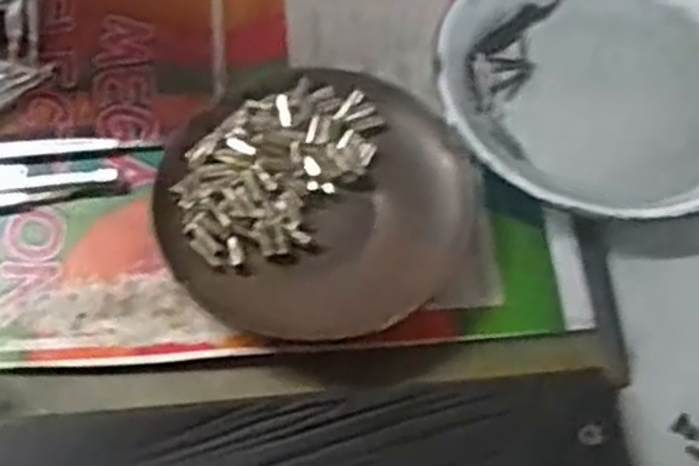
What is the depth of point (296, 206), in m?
0.34
